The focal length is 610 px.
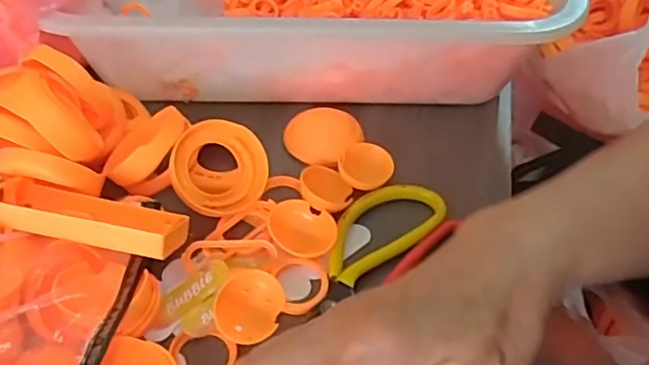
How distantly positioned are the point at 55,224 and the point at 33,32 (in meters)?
0.143

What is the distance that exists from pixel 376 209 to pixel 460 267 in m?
0.164

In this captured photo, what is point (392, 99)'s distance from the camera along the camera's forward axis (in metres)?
0.451

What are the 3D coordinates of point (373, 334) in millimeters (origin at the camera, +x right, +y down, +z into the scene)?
(16, 49, 198)

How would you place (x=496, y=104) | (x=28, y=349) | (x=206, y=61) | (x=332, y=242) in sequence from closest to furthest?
(x=28, y=349) < (x=332, y=242) < (x=206, y=61) < (x=496, y=104)

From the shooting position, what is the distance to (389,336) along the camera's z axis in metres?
0.196

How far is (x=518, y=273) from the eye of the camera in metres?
0.216

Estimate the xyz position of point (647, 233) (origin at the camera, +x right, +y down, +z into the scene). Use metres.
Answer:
(0.139, 0.022, 0.263)

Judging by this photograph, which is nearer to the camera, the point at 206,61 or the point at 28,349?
the point at 28,349

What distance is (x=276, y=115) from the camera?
0.459 m

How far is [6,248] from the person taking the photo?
31.3 cm

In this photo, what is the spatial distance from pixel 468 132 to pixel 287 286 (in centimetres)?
18.7

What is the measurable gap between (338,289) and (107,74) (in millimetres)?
234

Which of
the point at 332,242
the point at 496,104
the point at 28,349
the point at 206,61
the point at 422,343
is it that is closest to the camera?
the point at 422,343

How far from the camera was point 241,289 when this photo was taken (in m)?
0.336

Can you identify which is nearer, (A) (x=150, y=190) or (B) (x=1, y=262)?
(B) (x=1, y=262)

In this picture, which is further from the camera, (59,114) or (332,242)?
(332,242)

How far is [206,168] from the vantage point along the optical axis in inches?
15.43

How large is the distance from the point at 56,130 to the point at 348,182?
173 millimetres

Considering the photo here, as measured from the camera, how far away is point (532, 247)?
0.223m

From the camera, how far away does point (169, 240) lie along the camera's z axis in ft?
0.996

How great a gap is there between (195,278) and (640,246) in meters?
0.228

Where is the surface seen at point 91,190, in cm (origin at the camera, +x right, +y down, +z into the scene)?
(-13.2, 0.5, 34.4)
